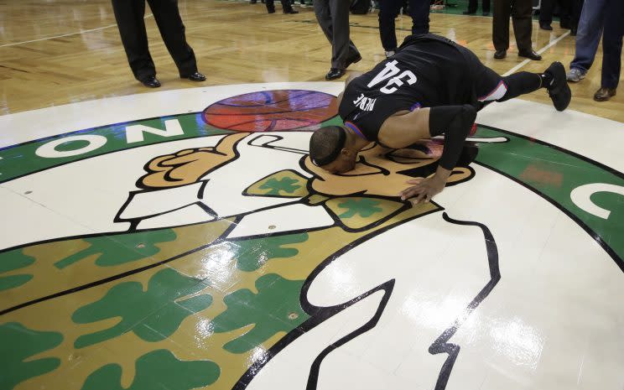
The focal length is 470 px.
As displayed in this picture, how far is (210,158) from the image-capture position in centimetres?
204

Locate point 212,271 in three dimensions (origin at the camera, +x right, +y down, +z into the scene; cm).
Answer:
(-28, 21, 130)

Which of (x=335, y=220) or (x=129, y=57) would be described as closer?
(x=335, y=220)

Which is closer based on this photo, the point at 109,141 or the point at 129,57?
the point at 109,141

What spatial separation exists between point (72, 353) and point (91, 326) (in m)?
0.08

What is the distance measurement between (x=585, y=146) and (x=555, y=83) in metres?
0.49

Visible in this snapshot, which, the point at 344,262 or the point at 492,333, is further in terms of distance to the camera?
the point at 344,262

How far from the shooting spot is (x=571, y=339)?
1036 mm

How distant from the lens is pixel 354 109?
5.87 ft

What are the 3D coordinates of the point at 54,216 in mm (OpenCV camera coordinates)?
(-882, 75, 1607)

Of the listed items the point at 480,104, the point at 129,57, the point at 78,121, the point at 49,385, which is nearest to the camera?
the point at 49,385

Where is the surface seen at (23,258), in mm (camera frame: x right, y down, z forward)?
(-862, 190, 1397)

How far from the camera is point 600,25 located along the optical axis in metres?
2.80

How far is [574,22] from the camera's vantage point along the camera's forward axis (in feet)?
15.6

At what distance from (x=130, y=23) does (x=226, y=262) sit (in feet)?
7.72

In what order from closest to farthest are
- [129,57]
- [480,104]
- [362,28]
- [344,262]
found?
[344,262]
[480,104]
[129,57]
[362,28]

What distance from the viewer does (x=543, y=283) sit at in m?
1.20

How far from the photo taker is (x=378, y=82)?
1.81 m

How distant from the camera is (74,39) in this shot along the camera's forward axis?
203 inches

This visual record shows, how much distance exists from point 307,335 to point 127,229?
768mm

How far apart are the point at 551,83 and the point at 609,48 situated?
48 cm

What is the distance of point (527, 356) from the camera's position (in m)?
1.00

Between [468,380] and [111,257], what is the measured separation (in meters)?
1.02
